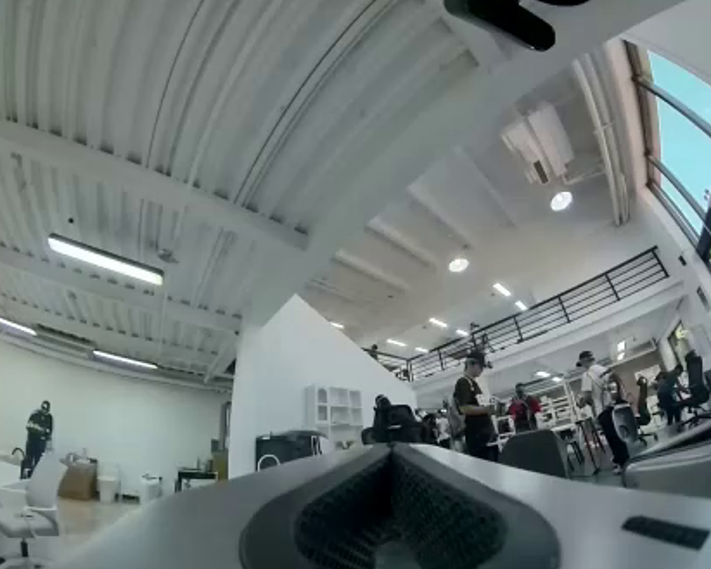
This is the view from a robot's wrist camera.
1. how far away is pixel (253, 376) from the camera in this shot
2.93 m
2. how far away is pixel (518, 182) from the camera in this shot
5.15 m
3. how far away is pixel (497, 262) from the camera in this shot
6.53 m
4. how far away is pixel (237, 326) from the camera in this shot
3.44 m
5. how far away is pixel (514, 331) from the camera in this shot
5.87 m
